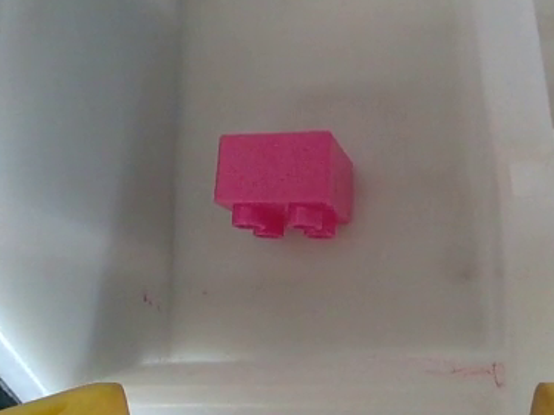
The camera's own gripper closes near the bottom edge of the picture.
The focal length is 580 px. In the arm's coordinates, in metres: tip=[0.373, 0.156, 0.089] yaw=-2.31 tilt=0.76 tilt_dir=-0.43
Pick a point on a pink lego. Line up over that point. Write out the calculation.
Pink lego: pixel (278, 180)
Going straight down, the gripper lands at: (376, 396)
Offset right in the image ≈ -0.025 m
Offset up in the image ≈ 0.053 m
Image right, in the arm's axes = (cos(yaw), sin(yaw)) = (cos(-2.31), sin(-2.31)) = (-0.674, -0.739)
Image up, in the arm's axes = (-sin(yaw), cos(yaw)) = (0.739, -0.674)
Move = offset right × image right + offset up × image up = -0.025 × (-0.674, -0.739) + 0.053 × (0.739, -0.674) = (0.056, -0.017) m
Goal = tip + move = (0.373, 0.156) + (0.056, -0.017) = (0.429, 0.139) m
Length of the move = √(0.056² + (-0.017)²) = 0.059 m
Lined up to begin with (within 0.02 m)? 0.059 ≥ 0.02, so no
